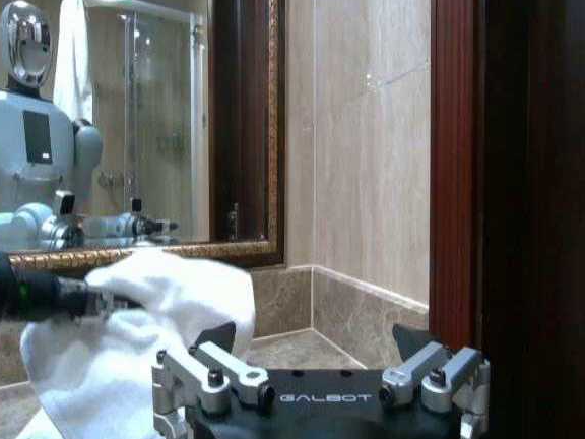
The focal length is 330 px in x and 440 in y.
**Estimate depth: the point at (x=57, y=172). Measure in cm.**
~112.0 cm

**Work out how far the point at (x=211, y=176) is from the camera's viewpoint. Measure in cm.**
~164.5 cm

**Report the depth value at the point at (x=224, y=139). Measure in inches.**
~65.1 in

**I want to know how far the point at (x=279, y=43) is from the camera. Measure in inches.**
~29.3 in

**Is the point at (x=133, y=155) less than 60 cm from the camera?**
no

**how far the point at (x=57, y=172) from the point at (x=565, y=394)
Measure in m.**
~1.374 m

